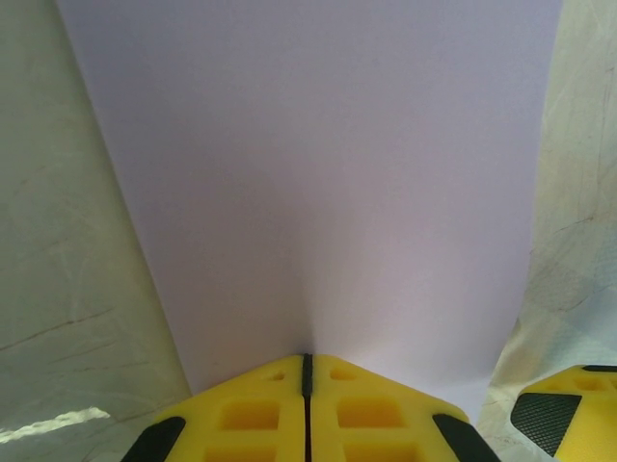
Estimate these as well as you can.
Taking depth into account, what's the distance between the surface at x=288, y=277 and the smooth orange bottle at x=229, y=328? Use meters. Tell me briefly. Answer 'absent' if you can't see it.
absent
